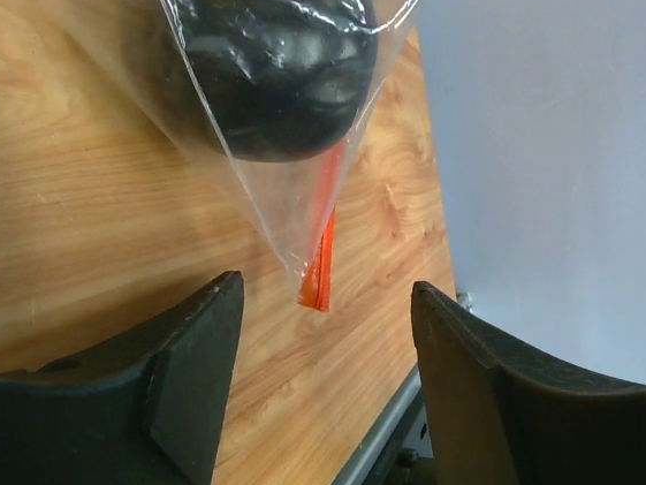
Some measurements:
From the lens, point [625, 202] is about 45 centimetres away.
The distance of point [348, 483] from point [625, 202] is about 40 centimetres.
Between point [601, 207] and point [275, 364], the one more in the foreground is point [275, 364].
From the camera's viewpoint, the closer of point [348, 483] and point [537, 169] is point [348, 483].
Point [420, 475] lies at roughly 25 centimetres from the camera.
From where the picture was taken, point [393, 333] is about 30 centimetres away.
